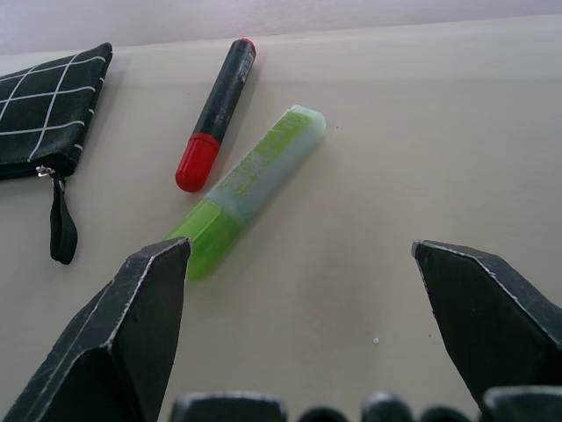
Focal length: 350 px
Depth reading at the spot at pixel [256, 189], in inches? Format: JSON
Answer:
{"estimate_in": 6.4}
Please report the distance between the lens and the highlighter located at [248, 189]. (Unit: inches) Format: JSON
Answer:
{"estimate_in": 6.4}
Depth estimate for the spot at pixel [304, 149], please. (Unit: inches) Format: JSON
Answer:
{"estimate_in": 6.9}
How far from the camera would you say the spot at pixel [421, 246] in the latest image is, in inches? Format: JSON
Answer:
{"estimate_in": 3.9}
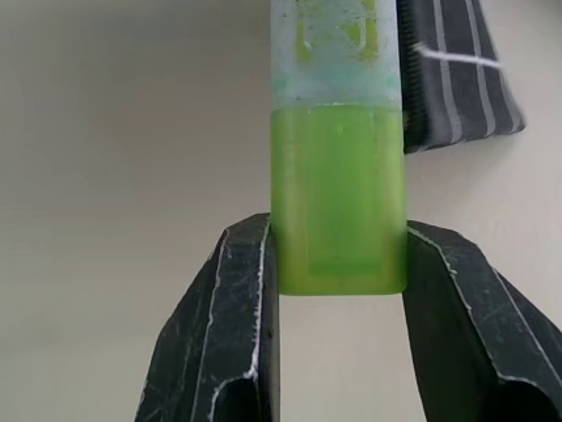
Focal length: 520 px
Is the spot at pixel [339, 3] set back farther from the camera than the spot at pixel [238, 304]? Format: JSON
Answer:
{"estimate": true}
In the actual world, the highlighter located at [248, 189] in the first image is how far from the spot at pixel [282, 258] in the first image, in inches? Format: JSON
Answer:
{"estimate_in": 1.4}
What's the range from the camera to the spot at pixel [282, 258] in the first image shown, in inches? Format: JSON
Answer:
{"estimate_in": 6.2}
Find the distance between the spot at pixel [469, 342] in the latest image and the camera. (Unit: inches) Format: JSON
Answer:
{"estimate_in": 2.5}
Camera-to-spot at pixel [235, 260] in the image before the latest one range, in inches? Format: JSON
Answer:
{"estimate_in": 6.4}
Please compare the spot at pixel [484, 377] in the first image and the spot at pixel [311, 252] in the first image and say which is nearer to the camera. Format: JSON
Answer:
{"estimate": "spot at pixel [484, 377] in the first image"}
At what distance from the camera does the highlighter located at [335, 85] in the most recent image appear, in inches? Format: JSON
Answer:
{"estimate_in": 3.6}
